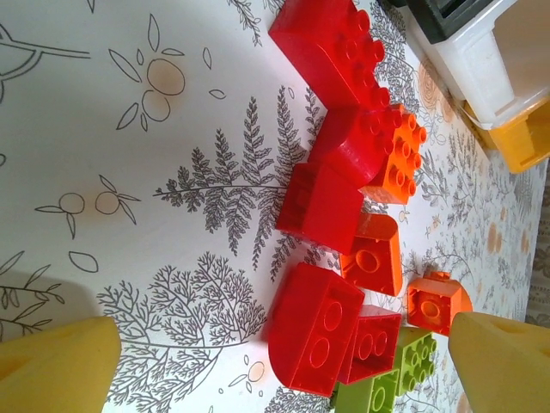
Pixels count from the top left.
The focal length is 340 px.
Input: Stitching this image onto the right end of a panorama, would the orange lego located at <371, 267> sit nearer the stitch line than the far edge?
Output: no
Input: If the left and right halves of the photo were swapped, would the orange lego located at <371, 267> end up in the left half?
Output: yes
